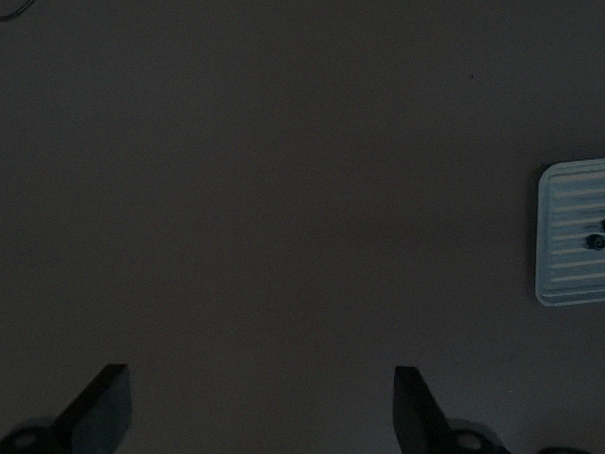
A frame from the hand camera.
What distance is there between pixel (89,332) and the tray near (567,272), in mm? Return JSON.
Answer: {"value_mm": 664}
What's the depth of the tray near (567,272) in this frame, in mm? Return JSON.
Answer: {"value_mm": 628}
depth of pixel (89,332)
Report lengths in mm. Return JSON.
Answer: {"value_mm": 618}
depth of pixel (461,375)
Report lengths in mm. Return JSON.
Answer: {"value_mm": 663}
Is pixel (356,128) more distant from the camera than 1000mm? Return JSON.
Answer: {"value": false}
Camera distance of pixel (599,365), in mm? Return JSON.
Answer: {"value_mm": 671}
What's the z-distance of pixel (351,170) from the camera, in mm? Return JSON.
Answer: {"value_mm": 584}
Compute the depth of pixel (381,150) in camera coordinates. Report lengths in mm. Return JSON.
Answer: {"value_mm": 580}
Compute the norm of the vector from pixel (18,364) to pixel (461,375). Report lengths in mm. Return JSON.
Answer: {"value_mm": 637}
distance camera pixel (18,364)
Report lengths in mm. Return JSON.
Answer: {"value_mm": 624}
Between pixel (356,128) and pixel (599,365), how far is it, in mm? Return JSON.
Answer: {"value_mm": 504}
